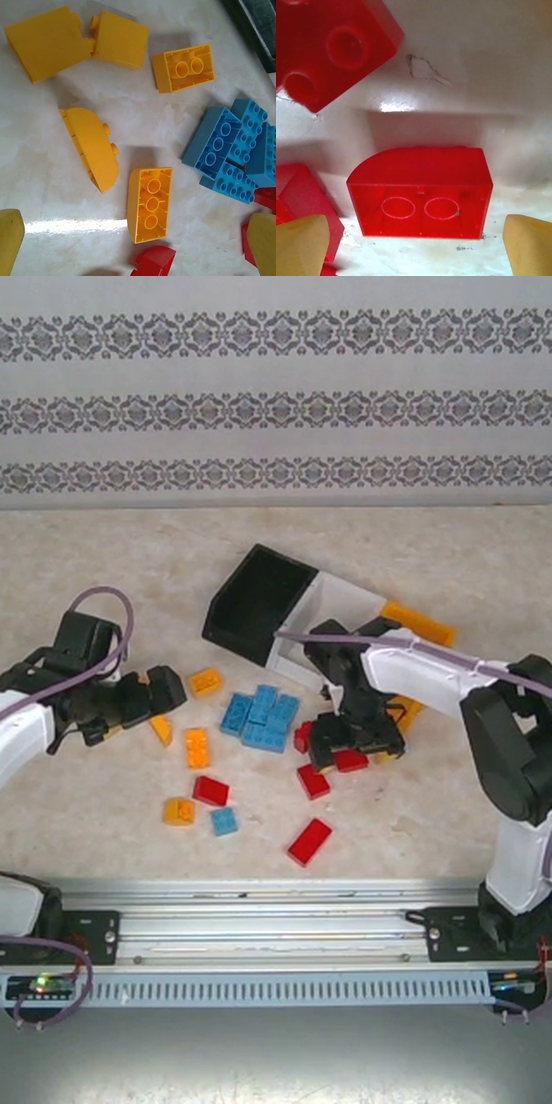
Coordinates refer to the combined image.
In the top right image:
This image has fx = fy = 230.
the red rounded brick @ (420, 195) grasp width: 4.8 cm.
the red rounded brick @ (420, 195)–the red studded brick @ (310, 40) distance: 5.6 cm.
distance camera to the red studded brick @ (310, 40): 5.1 cm.
